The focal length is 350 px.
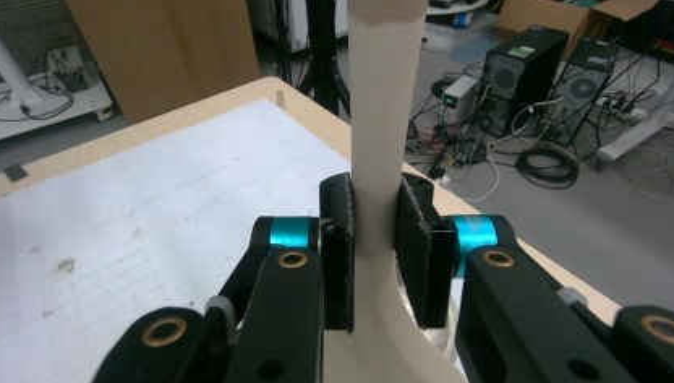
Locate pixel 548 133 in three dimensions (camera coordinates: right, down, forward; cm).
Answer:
(88.7, -24.1, 146.8)

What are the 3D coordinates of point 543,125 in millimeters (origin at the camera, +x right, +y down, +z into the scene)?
(857, -272, 1453)

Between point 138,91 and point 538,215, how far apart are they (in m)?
1.84

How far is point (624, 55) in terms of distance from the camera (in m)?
2.09

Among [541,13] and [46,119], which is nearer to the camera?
[46,119]

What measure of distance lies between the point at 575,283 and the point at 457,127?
4.377ft

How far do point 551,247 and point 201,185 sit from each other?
113.4 cm

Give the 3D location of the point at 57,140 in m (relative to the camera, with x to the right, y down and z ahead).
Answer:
(-1.340, -0.245, 1.675)

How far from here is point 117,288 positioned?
34.7 centimetres

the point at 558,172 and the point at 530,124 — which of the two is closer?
the point at 558,172

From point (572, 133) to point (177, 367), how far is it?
171.7 centimetres

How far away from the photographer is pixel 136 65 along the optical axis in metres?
1.64

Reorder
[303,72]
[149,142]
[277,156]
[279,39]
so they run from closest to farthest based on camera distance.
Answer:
[277,156] → [149,142] → [279,39] → [303,72]

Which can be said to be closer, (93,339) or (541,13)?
(93,339)

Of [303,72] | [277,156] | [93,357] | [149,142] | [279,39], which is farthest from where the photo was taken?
[303,72]

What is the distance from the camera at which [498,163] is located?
4.764ft

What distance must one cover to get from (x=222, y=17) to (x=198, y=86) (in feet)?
1.21

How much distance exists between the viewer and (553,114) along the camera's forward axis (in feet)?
4.63

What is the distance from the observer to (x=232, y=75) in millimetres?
1895

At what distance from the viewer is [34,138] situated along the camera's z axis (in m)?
1.69

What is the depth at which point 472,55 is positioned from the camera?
2.19 m

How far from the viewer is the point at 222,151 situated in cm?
50.1

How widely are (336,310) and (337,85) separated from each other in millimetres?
1396
